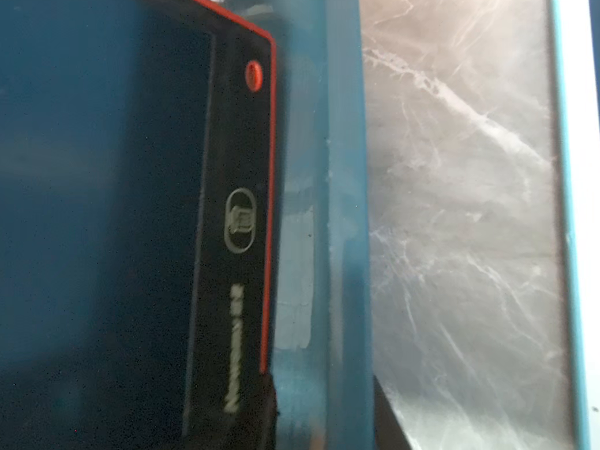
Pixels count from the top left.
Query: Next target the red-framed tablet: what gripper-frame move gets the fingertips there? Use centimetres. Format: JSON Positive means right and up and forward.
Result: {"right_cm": -7.8, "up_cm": 5.6, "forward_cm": 3.6}
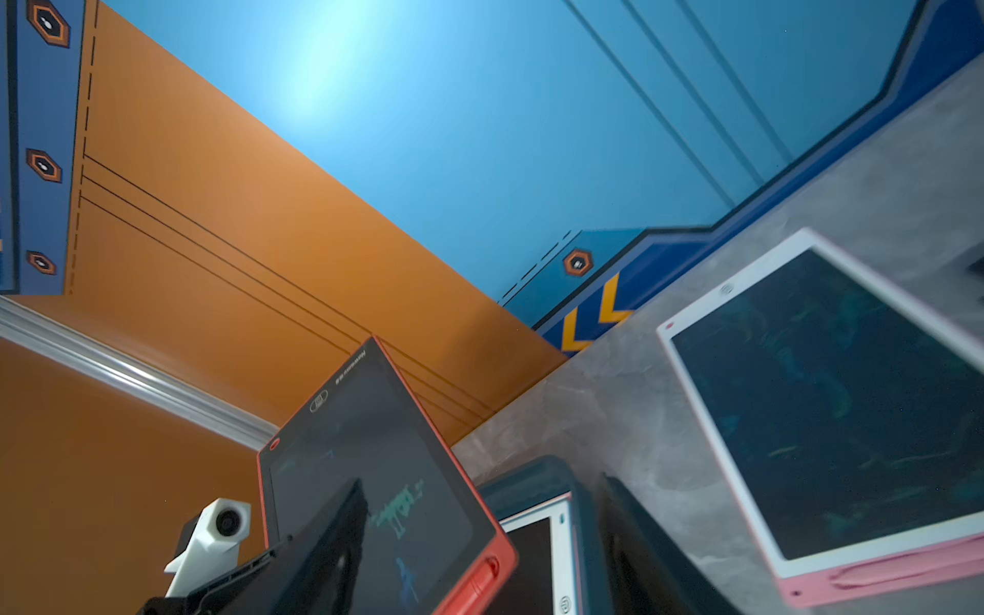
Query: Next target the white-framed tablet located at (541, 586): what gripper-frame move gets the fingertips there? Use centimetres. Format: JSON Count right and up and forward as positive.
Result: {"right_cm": 6.4, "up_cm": -34.5, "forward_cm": 14.7}
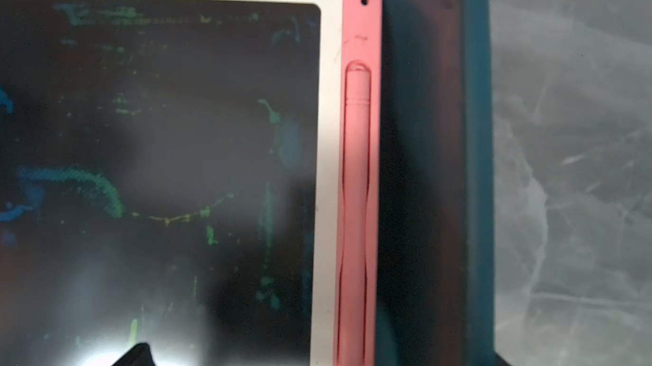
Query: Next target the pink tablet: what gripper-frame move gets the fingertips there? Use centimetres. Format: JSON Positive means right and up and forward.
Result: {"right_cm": -7.2, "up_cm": 4.8, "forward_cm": 5.1}
